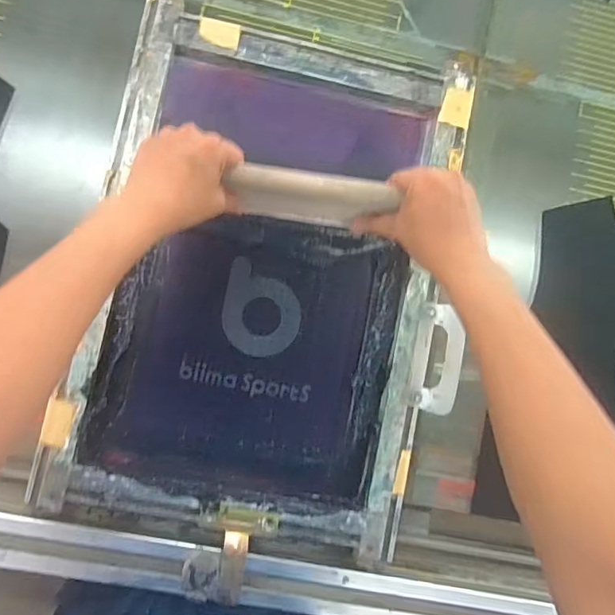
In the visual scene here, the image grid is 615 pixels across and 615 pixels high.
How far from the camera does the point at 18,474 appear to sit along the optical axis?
535 millimetres

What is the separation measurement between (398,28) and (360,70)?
97 millimetres

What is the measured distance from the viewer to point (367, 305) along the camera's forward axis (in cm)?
59.7

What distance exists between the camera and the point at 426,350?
0.579 metres

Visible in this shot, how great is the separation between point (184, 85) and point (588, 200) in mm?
522

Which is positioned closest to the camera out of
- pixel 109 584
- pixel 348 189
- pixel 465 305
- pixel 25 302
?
pixel 25 302

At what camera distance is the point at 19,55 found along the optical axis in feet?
1.744

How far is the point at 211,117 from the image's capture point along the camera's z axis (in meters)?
0.555

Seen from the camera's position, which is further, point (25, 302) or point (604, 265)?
point (604, 265)

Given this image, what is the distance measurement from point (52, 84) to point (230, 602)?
0.603 m

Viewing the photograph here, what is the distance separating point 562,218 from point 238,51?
442 millimetres

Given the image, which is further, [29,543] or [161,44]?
[161,44]

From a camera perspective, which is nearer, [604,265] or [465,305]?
[465,305]

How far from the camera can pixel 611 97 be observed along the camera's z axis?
666mm

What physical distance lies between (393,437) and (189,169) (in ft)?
1.200

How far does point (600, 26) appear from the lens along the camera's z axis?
0.671 metres

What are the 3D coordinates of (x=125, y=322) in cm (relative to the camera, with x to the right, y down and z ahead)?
(-20.7, 1.7, 54.0)

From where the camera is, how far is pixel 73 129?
55.7cm

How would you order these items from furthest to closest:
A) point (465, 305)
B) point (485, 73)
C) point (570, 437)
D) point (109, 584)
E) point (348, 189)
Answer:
point (485, 73)
point (109, 584)
point (348, 189)
point (465, 305)
point (570, 437)

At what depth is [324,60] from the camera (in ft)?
1.847

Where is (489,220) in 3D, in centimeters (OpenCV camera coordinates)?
(22.9, -11.3, 65.7)

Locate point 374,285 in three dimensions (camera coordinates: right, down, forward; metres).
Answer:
(0.074, -0.027, 0.595)

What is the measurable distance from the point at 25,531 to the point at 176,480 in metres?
0.148
